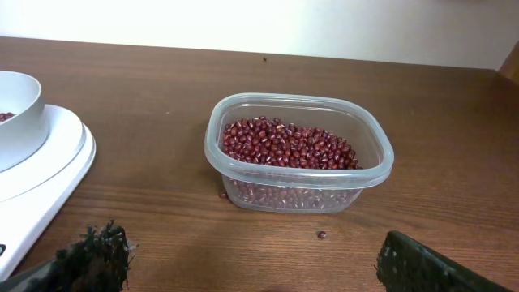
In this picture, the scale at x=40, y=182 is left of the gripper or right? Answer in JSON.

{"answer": "left"}

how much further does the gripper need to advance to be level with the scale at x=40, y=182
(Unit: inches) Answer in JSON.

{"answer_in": 5}

